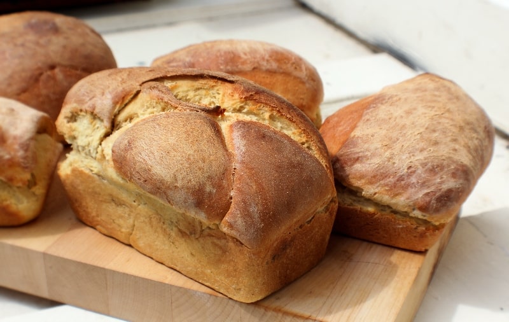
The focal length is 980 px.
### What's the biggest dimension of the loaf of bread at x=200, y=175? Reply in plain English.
It's about 0.220 m long.

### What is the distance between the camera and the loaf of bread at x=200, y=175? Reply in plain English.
Maybe 0.692 m.

